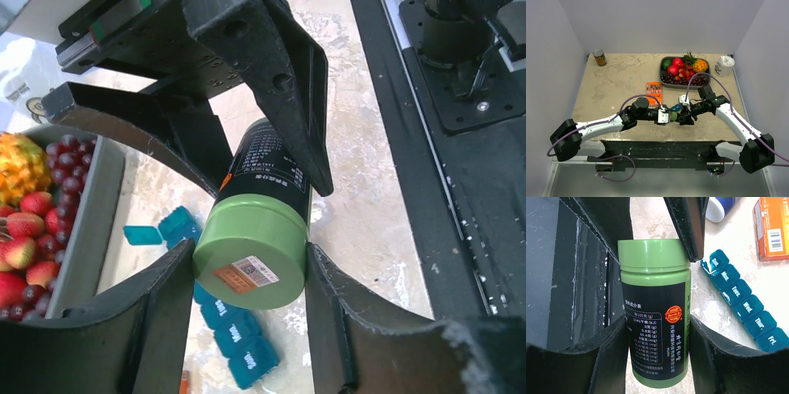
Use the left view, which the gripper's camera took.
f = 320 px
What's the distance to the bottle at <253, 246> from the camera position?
around 4.9 in

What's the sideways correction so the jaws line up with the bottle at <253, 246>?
right 0.1 in

